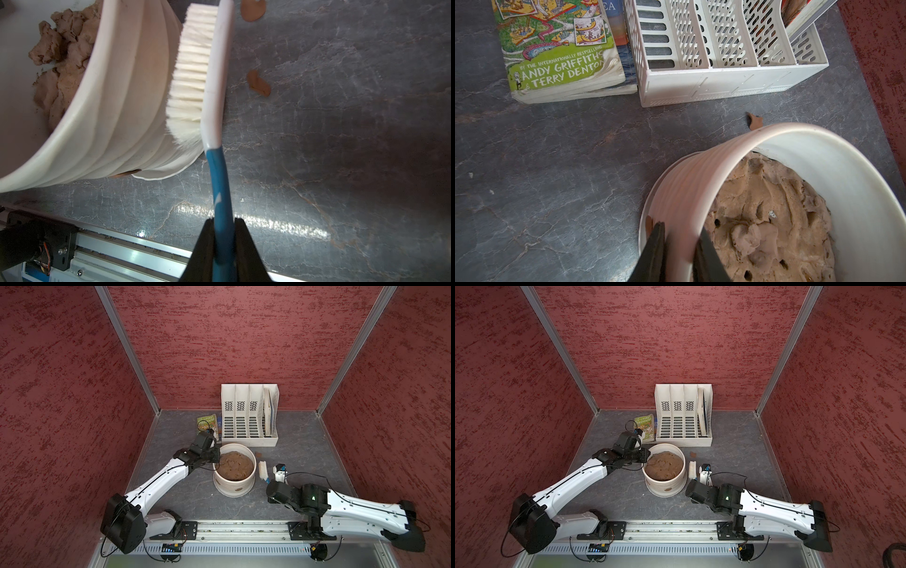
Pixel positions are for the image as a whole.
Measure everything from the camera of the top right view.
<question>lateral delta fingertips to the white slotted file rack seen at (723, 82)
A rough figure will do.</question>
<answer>Right by 0.07 m.</answer>
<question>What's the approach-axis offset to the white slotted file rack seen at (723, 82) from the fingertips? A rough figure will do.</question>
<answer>0.19 m.</answer>
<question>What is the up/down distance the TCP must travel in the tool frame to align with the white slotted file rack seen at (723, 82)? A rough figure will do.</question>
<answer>Up by 0.05 m.</answer>
